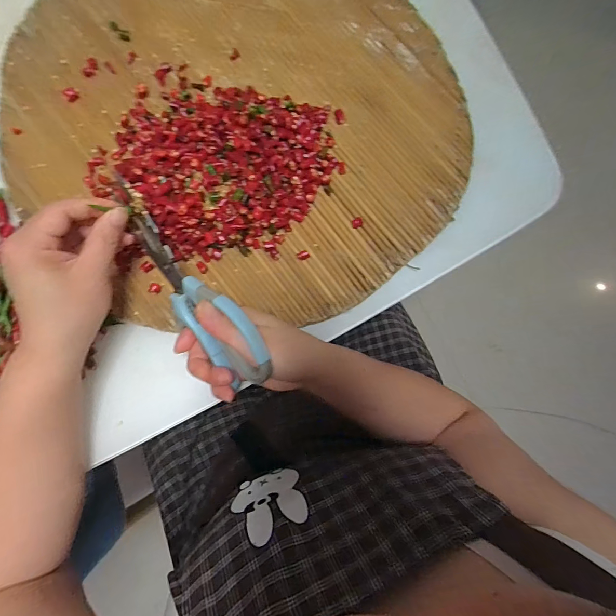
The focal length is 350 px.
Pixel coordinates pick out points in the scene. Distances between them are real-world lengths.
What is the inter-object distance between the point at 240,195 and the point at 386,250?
6.10 inches

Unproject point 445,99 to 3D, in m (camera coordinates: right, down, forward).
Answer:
(0.150, -0.227, 0.386)

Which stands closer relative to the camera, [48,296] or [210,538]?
[48,296]

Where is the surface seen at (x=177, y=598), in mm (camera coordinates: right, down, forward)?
(-95, 213, 259)

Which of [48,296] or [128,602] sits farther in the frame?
[128,602]

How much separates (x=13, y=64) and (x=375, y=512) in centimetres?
55.2

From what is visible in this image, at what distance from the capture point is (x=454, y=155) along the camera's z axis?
378 mm

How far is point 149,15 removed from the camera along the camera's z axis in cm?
38.2

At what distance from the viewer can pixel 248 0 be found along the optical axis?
38.9 cm

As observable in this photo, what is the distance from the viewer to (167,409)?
345 millimetres

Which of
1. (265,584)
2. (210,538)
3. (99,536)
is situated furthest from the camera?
(99,536)

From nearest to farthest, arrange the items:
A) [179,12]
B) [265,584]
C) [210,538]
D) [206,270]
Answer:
[265,584] → [210,538] → [206,270] → [179,12]

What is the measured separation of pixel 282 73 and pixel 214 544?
45.7cm

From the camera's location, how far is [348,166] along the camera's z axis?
0.37m

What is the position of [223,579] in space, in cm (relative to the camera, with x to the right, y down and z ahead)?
(-6.0, 19.4, 25.2)

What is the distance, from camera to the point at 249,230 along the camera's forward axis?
1.131ft

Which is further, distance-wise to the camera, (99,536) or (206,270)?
(99,536)

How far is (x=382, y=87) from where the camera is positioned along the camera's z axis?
1.259 ft

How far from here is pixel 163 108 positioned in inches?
14.42

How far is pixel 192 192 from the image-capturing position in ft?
1.16

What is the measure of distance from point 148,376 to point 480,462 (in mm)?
338

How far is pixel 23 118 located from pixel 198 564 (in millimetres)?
450

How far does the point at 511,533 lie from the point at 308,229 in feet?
0.97
